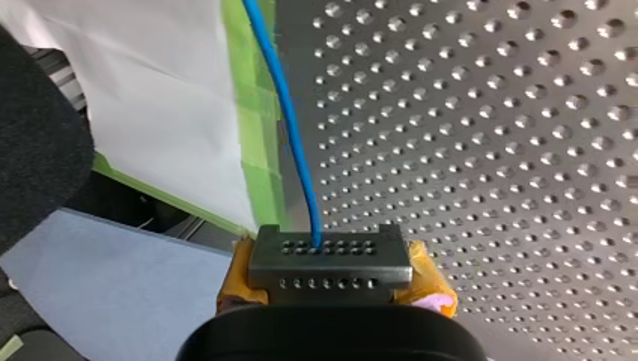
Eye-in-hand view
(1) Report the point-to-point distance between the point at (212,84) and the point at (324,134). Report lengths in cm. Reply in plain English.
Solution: The vector from the point at (212,84) to the point at (324,134) has a length of 10.5cm.
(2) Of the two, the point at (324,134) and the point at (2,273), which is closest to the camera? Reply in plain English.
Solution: Between the point at (324,134) and the point at (2,273), the lens is nearest to the point at (324,134).
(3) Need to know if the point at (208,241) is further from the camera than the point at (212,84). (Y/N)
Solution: Y.
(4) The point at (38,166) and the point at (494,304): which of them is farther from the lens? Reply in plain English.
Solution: Of the point at (38,166) and the point at (494,304), the more distant from the viewpoint is the point at (38,166).
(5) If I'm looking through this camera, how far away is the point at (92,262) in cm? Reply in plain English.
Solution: Seen from the camera, the point at (92,262) lies at a depth of 63.6cm.
